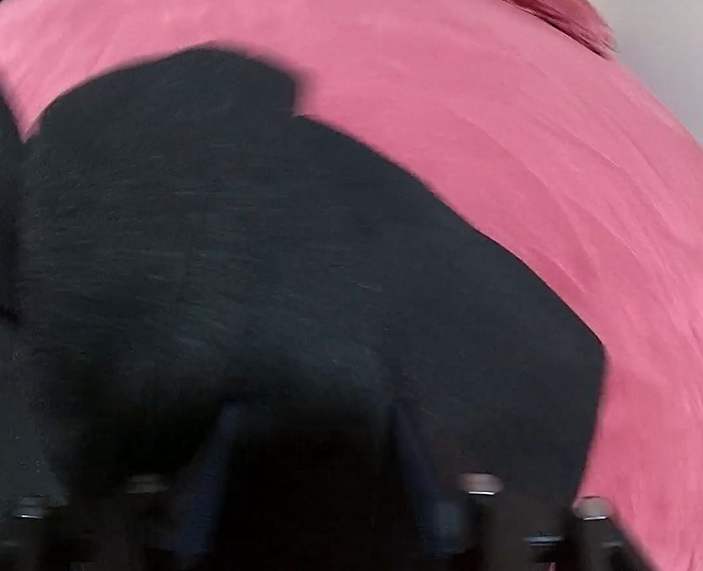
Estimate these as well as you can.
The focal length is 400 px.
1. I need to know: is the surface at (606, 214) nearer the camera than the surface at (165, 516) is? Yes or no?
no
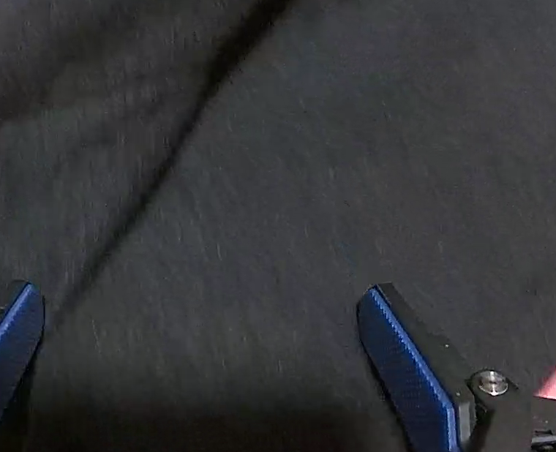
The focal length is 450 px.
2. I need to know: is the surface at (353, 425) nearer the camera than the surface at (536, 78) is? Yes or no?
yes
